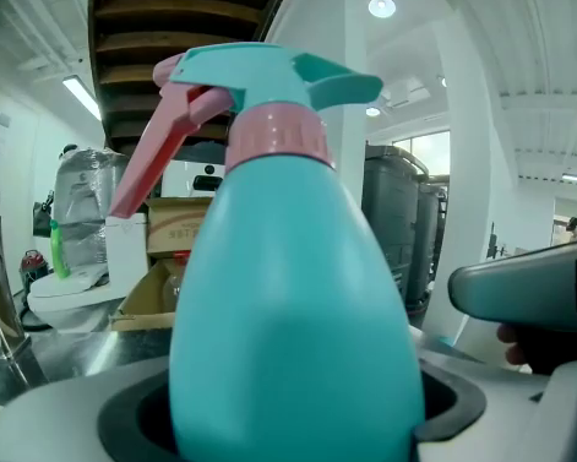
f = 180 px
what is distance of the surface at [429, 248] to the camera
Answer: ~1177 mm
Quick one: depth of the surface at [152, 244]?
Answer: ~691 mm
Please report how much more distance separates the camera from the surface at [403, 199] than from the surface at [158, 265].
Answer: ~115 mm
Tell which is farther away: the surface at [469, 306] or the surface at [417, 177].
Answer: The surface at [417, 177]
